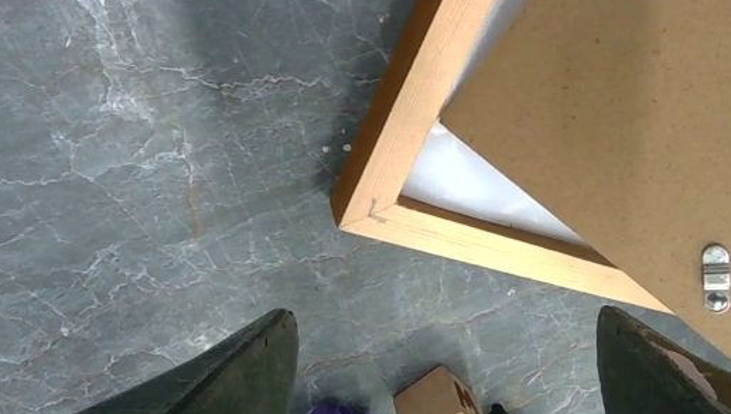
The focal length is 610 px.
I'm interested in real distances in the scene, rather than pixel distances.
how far apart the spot at 219,62 and the spot at 443,147
=> 7.5 cm
Judging from the image, how far is the spot at 120,105 from the spot at 683,98?
=> 16.4 cm
From the camera, how far is the spot at 219,62?
=> 19.3 cm
Find the distance between the spot at 417,132 and the camera.
=> 19.4 cm
